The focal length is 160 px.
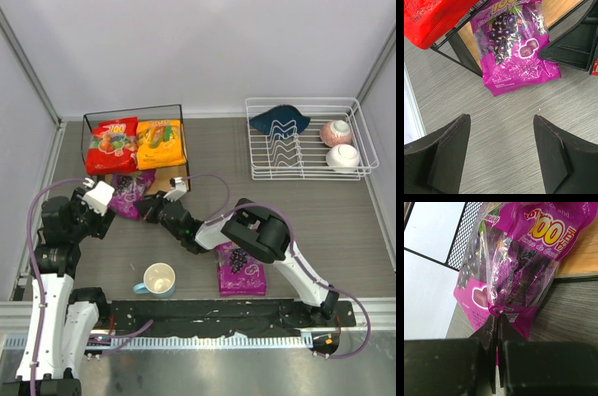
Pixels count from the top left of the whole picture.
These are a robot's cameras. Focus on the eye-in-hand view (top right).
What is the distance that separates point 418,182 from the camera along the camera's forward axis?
0.06 m

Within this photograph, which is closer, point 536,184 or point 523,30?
point 523,30

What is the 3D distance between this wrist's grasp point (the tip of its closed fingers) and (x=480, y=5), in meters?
0.14

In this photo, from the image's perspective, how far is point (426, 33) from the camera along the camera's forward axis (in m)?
0.16

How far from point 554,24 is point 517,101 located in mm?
168

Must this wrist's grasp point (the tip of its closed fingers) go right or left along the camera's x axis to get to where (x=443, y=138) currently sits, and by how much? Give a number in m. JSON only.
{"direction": "left", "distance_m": 0.033}

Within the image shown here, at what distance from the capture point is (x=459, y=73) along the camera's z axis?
1.251ft

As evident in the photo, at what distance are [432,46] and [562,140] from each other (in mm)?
188

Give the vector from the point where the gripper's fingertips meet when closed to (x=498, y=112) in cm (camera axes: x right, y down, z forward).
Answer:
(-0.5, 1.2, 18.2)

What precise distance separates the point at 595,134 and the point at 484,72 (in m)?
0.22

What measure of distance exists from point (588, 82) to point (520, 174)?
21.0 cm

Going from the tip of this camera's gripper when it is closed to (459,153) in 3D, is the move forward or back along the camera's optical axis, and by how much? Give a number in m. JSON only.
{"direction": "back", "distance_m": 0.035}

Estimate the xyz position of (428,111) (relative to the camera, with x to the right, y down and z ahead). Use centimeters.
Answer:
(-18.1, 3.7, 39.9)

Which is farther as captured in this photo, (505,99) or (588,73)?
(505,99)

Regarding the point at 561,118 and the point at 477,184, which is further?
the point at 477,184

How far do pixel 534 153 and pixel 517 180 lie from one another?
0.06 m

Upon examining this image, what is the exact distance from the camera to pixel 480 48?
0.912ft

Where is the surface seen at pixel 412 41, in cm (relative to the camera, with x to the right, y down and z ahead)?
(-9.1, -5.7, 16.4)

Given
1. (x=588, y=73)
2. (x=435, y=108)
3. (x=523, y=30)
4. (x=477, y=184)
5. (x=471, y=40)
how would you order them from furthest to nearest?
(x=435, y=108) > (x=471, y=40) > (x=477, y=184) > (x=588, y=73) > (x=523, y=30)

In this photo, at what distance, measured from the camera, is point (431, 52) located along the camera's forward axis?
0.42 m

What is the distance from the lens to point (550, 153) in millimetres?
94

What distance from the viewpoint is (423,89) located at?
0.42 metres

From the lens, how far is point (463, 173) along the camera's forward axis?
0.34 metres

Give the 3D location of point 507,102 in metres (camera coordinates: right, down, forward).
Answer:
(0.014, 0.011, 0.327)

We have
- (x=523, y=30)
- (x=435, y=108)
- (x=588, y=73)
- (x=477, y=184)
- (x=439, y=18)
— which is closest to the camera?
(x=439, y=18)

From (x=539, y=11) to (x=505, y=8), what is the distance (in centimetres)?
5.4

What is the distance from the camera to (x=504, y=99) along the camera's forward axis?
0.33 m
